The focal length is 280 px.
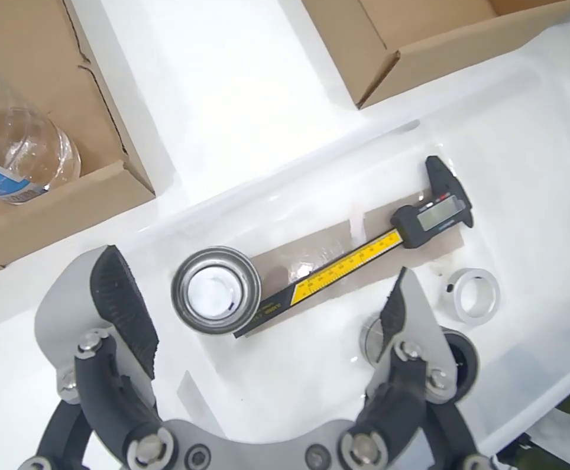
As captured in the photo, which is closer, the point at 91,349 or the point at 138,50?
the point at 91,349

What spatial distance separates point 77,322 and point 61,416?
2.8 centimetres

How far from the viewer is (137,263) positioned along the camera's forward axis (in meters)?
0.214

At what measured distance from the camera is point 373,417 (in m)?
0.069

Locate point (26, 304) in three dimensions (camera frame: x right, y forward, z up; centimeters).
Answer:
(-19.8, 19.4, -5.2)

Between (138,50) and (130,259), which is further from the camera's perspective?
(138,50)

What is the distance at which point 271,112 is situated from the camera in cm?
25.0

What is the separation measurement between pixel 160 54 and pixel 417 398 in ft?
0.961

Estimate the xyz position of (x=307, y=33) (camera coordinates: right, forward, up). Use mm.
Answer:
(20, 265, 181)

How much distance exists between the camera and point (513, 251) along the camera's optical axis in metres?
0.281

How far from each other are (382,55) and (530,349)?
303 mm

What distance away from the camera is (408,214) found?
24.3 centimetres

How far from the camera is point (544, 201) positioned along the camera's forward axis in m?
0.295

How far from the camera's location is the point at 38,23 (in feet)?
0.713

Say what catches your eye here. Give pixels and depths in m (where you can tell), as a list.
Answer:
- caliper [372, 252]: 0.240 m
- silver collar [458, 300]: 0.244 m
- steel bearing [182, 300]
- clear bin [559, 228]

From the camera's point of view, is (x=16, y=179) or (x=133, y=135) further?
(x=133, y=135)

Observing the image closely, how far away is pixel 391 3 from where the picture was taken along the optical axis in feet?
0.931

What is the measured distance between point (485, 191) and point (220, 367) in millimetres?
293
